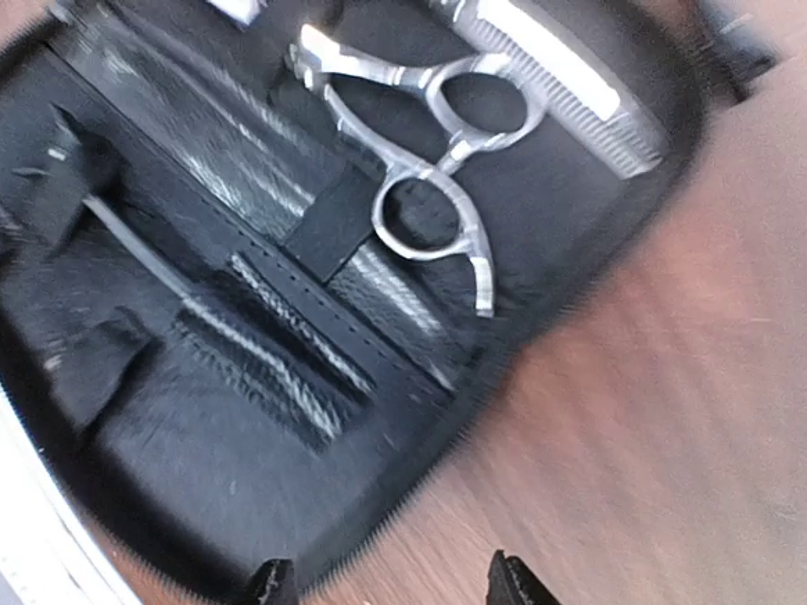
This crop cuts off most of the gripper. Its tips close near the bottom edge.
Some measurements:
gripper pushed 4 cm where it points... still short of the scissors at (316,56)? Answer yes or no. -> yes
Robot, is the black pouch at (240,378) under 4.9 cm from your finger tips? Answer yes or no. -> no
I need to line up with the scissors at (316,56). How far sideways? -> My estimate is 2.0 cm to the left.
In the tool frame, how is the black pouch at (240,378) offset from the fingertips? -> Move 4.0 cm to the left, 2.6 cm up and 4.4 cm forward.
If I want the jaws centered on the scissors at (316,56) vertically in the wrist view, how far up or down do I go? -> Move 11.0 cm up.
